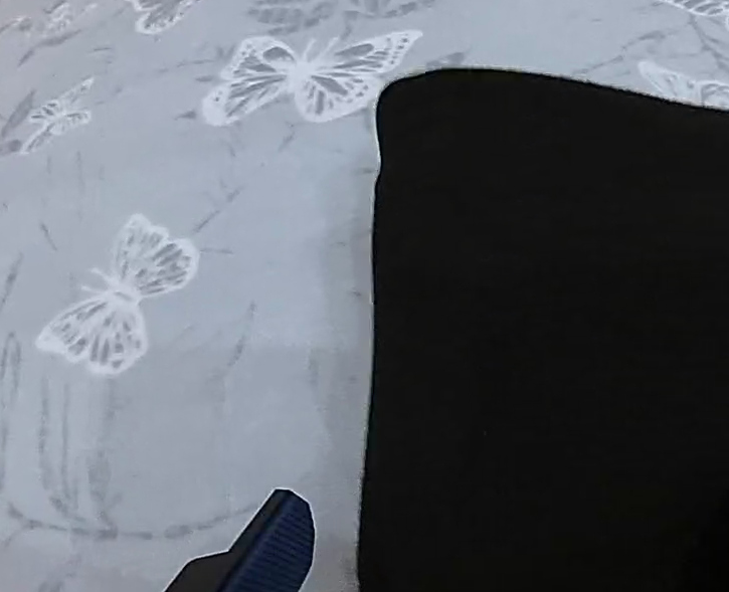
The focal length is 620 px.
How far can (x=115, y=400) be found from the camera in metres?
0.21

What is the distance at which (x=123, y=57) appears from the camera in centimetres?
38.6

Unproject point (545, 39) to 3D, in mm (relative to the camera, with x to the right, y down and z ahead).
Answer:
(88, -136, 296)

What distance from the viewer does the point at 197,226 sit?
0.829ft

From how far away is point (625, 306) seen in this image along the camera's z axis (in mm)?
147

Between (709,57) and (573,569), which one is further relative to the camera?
(709,57)

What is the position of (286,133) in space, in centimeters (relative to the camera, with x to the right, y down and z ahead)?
(-3.9, -7.4, 28.1)

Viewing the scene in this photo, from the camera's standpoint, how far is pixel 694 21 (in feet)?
0.96

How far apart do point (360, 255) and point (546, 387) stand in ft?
0.33

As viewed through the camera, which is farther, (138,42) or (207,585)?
(138,42)

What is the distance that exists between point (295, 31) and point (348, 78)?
0.254ft

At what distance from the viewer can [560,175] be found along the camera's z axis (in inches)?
6.83

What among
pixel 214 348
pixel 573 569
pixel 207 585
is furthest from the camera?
pixel 214 348

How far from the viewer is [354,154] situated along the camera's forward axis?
0.26 metres

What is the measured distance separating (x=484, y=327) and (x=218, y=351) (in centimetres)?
9.8

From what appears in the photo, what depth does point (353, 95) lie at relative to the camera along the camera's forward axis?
289mm

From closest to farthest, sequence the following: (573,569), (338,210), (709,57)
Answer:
(573,569)
(338,210)
(709,57)

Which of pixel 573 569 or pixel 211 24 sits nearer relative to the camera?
pixel 573 569

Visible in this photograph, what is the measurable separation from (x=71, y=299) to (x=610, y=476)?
219 mm

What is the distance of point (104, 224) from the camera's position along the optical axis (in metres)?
0.27

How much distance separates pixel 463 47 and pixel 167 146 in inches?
6.23

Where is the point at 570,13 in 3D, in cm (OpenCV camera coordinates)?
(10.8, -16.2, 31.2)
